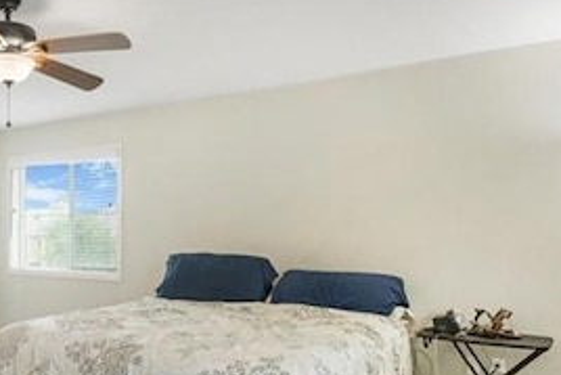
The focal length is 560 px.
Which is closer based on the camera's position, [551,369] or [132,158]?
[551,369]

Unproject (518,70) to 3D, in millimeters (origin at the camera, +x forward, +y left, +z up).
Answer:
(3994, -1371, 684)

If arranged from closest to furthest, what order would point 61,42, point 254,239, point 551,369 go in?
point 61,42
point 551,369
point 254,239

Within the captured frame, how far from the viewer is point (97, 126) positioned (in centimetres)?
532

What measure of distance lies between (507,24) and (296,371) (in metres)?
2.40

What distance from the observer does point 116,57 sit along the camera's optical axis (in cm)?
366

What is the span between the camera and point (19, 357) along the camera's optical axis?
2.62m

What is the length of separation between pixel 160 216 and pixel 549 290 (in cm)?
291

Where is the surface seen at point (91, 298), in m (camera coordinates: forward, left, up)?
(5.20, 1.86, -1.09)

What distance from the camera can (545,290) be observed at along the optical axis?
3795mm

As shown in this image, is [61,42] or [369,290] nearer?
[61,42]

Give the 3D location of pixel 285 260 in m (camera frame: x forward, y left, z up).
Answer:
(4.47, 0.00, -0.58)

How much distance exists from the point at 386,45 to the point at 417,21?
0.36m

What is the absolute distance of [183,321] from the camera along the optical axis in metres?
3.14

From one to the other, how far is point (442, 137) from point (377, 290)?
43.4 inches

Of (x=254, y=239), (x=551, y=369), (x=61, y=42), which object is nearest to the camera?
(x=61, y=42)

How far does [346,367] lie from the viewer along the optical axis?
8.50ft

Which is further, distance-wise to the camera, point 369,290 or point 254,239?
point 254,239

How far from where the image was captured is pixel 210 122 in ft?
16.0

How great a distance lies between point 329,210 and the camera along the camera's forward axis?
172 inches

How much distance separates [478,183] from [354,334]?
4.91 feet

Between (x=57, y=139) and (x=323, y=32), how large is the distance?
320cm

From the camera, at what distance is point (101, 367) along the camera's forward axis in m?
2.43
